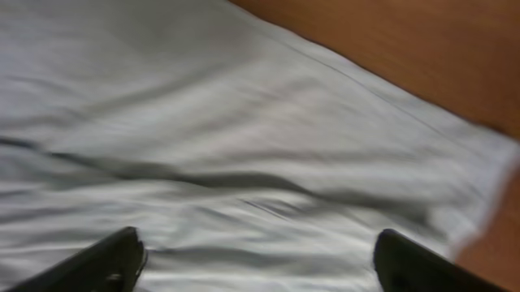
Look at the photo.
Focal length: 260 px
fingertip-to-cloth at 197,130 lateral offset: left 4.8 centimetres
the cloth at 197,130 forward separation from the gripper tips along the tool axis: 12.4 centimetres
